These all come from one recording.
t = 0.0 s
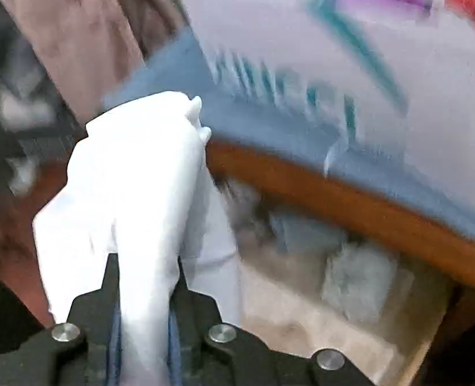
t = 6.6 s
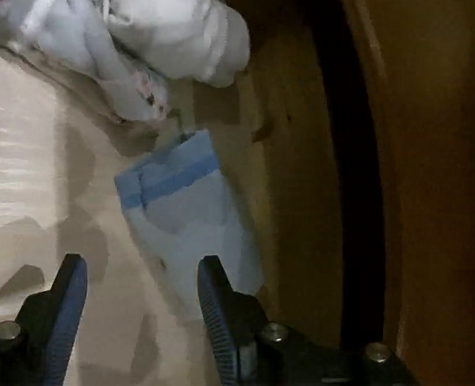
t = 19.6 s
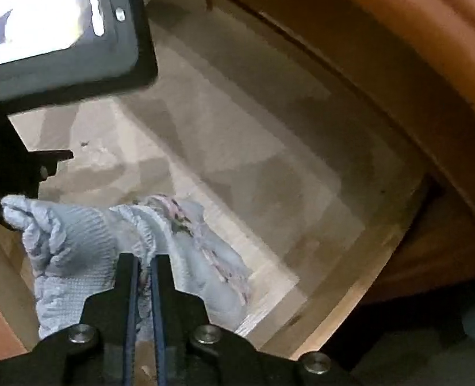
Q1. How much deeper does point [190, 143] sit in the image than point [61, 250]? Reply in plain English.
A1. The range offset of point [190, 143] beyond point [61, 250] is 0.180 m.

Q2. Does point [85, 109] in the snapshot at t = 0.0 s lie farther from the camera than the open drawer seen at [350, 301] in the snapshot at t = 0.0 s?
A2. yes

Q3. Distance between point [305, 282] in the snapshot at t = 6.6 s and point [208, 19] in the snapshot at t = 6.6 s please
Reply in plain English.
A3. The distance of point [305, 282] in the snapshot at t = 6.6 s from point [208, 19] in the snapshot at t = 6.6 s is about 0.194 m.

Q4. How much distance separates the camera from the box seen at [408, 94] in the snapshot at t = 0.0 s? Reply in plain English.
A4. Measured from the camera, the box seen at [408, 94] in the snapshot at t = 0.0 s is 0.179 m away.

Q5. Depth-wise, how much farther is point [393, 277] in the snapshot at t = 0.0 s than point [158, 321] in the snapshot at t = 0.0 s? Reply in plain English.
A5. Depth-wise, point [393, 277] in the snapshot at t = 0.0 s exceeds point [158, 321] in the snapshot at t = 0.0 s by 0.304 m.

